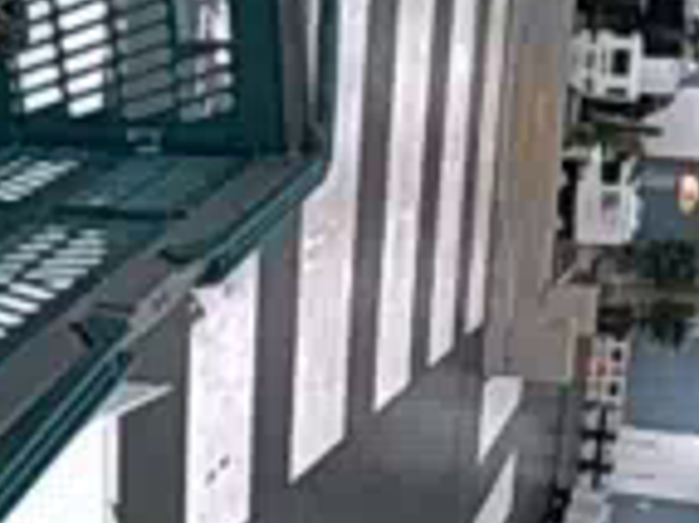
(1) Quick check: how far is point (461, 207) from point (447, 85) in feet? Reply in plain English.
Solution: The distance is about 2.5 feet.
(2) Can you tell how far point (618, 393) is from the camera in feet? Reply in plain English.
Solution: Estimated at 44.8 feet.
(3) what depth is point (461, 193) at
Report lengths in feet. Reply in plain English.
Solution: It's about 17.7 feet away.
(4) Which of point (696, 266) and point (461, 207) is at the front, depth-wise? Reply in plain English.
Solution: Point (461, 207) is in front.
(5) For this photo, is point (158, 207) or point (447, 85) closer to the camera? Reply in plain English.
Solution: Closer: point (158, 207)
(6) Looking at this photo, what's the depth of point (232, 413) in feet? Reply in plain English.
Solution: 9.1 feet, roughly.
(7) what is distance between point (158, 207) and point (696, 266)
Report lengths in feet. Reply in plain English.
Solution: About 44.8 feet, straight-line.
